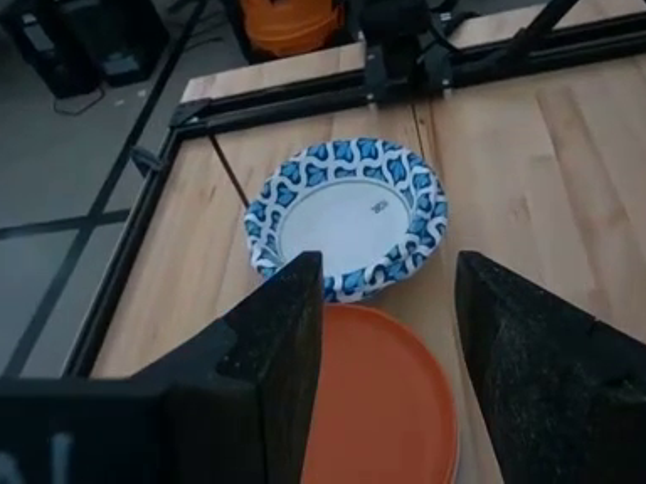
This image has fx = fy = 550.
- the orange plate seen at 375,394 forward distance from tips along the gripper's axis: 9 in
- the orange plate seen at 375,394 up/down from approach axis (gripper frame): 9 in down
